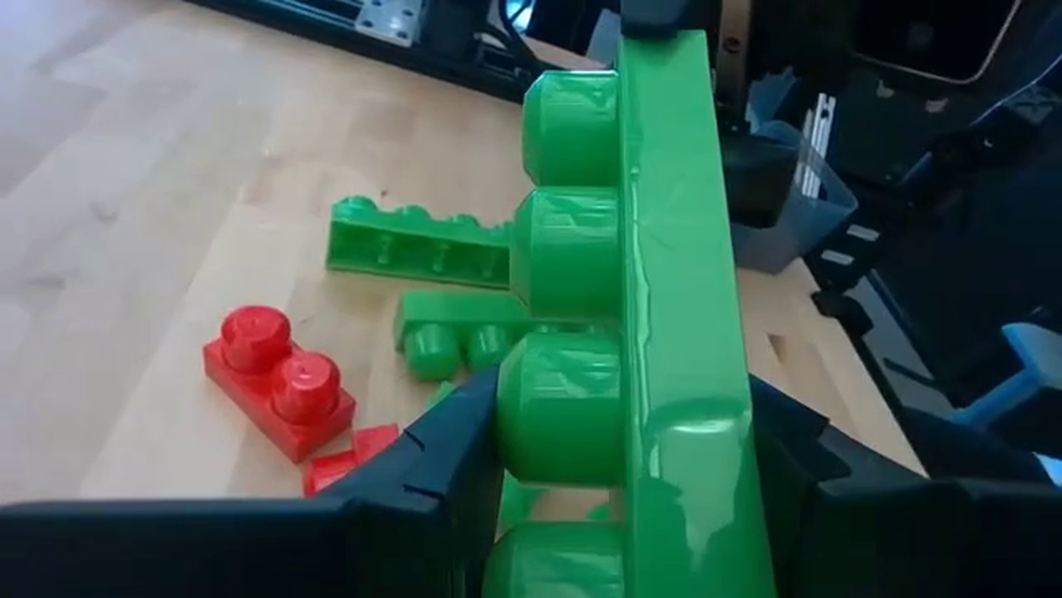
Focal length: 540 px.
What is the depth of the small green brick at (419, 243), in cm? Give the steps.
Real size ≈ 4.0 cm
Edges: (416, 277), (424, 209)
Size in the image = √((424 − 416)² + (277 − 209)²) = 68 px
Depth = focal length × real size / size in the image = 540 × 4.0 / 68 = 31.8 cm
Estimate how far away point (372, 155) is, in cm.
39.0
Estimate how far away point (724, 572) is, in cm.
6.8
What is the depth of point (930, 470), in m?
0.664
